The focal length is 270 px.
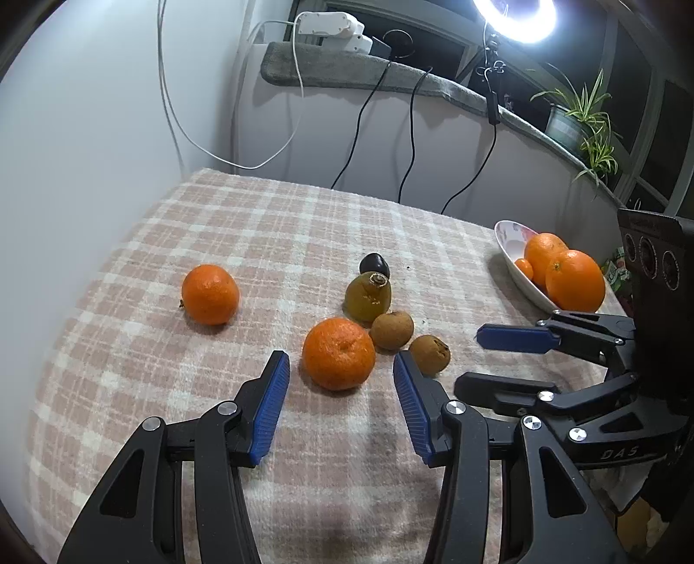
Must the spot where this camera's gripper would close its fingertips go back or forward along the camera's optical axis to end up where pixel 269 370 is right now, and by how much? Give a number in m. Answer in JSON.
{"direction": "back", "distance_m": 0.031}

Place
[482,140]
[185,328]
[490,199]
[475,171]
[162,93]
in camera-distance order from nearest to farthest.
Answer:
1. [185,328]
2. [162,93]
3. [482,140]
4. [475,171]
5. [490,199]

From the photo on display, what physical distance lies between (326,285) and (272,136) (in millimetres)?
369

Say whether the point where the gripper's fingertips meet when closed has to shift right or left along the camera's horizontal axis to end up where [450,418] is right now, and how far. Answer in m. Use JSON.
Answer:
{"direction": "right", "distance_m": 0.033}

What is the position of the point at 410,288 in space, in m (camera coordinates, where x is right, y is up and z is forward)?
(0.056, 0.000, 0.215)

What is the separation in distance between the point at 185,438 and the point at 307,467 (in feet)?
0.221

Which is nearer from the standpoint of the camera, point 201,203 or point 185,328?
point 185,328

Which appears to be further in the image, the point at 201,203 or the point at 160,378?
the point at 201,203

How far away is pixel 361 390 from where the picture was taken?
143mm

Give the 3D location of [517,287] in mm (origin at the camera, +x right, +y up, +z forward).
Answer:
(202, 1, 259)

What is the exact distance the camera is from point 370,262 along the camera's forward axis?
199mm

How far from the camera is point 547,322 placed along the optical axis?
14.0 centimetres

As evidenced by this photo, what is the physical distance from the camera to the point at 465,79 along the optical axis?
38.7cm

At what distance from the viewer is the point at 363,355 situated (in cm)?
13.2

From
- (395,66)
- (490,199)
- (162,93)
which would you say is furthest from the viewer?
(490,199)

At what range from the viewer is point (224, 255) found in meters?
0.196

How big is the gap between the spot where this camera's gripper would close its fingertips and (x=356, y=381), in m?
0.015

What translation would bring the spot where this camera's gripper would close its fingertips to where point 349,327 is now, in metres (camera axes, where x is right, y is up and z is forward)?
(0.004, 0.015, 0.007)

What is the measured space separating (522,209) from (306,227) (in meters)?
0.550

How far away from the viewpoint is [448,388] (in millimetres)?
154

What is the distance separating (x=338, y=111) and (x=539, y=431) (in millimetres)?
487

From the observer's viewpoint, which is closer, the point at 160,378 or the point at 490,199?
the point at 160,378

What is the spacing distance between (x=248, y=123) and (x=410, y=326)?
0.449m

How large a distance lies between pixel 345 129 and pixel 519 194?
0.414 meters

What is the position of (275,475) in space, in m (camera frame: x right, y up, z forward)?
(-0.031, -0.088, 0.100)

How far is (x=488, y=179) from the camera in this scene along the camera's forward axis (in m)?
0.469

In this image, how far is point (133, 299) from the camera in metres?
0.146
